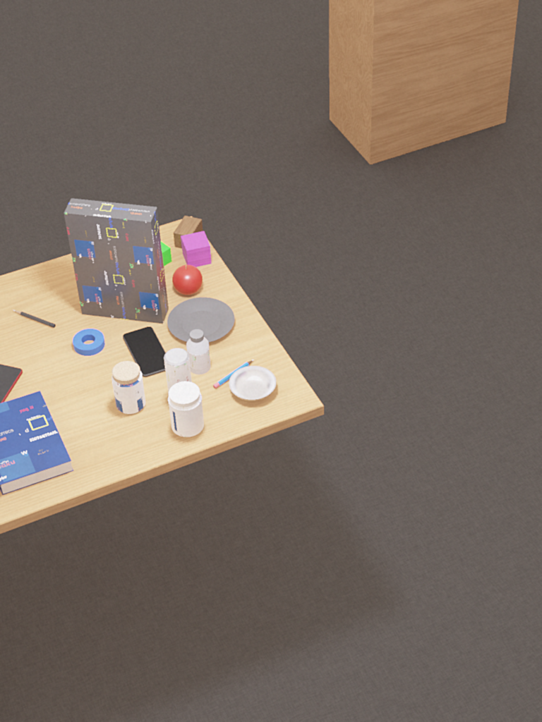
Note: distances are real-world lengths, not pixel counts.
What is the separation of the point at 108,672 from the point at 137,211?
1.16 meters

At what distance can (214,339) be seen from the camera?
9.969 feet

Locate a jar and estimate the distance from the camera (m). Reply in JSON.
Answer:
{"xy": [128, 387], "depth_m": 2.838}

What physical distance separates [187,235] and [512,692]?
1.35 meters

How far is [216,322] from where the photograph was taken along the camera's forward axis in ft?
10.16

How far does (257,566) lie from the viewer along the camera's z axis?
137.69 inches

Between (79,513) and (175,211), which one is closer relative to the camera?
(79,513)

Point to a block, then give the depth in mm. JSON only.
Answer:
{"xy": [186, 229], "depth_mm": 3276}

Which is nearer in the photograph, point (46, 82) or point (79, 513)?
point (79, 513)

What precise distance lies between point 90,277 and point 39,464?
499mm

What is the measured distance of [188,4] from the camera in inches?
219.04

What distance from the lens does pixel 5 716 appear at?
3206mm

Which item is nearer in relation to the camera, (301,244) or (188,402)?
(188,402)

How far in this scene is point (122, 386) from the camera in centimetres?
283.8

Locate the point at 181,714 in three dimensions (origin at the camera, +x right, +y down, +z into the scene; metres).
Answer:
(-0.215, 0.845, 3.194)

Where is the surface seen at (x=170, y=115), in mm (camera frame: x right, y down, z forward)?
(-375, -918, 4990)

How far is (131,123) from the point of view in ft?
16.27

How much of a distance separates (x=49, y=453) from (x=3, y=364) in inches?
12.74

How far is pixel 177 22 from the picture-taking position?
17.932 ft
